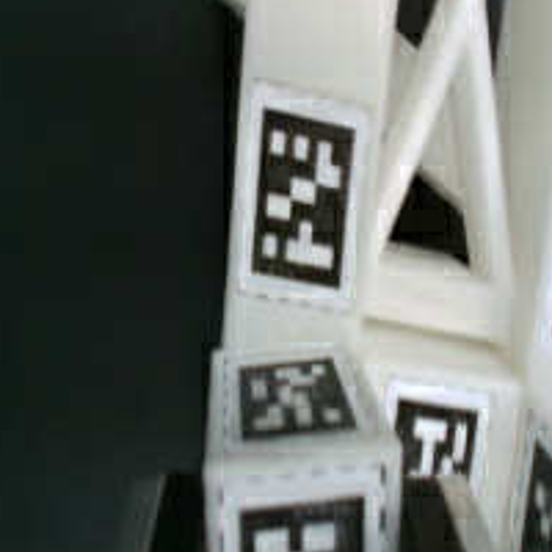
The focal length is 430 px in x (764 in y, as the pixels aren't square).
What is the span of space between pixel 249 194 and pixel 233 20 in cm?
8.7

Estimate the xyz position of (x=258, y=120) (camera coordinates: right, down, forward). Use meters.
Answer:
(-0.005, -0.023, 0.113)

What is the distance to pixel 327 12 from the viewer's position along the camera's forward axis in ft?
0.36

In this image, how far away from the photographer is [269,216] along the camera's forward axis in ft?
0.38

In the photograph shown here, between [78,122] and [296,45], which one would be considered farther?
[78,122]

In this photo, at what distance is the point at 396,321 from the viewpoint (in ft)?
0.44

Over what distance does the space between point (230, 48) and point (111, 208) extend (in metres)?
0.07

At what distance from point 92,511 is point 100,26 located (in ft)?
0.42

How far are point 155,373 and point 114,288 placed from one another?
0.03 metres

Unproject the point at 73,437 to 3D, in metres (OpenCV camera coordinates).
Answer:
(-0.096, 0.043, 0.206)

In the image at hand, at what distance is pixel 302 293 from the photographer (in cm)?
11.8

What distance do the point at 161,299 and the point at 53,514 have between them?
0.08m

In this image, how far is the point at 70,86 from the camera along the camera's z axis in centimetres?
18.7

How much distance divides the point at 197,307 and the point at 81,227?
0.180 ft

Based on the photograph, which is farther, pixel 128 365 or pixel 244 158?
pixel 128 365

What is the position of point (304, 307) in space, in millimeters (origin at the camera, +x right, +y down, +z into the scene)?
(8, 5, 118)

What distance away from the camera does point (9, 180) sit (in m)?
0.19

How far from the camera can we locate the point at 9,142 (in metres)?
0.19

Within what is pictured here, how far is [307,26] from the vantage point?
11.1 centimetres

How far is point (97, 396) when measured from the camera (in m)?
0.20
